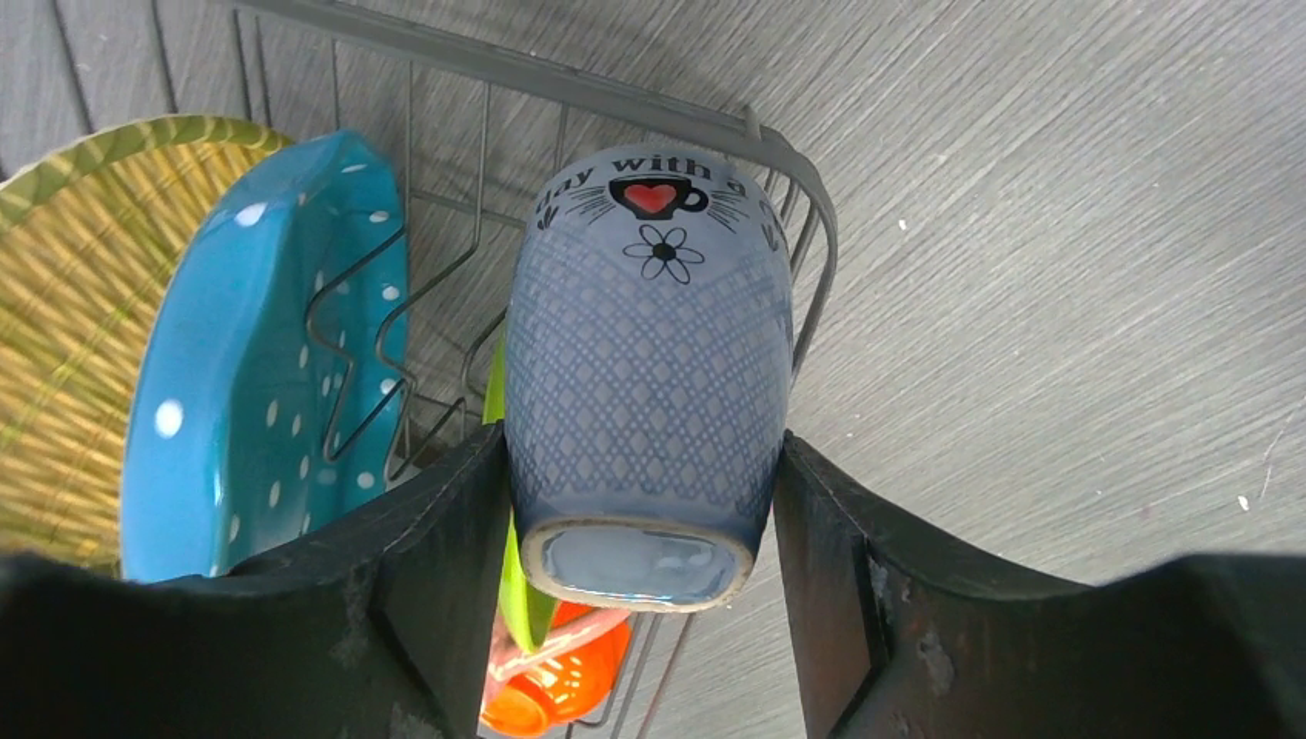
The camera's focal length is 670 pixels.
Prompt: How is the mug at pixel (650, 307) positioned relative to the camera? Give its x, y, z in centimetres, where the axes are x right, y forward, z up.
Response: [-0.1, 11.7, 1.1]

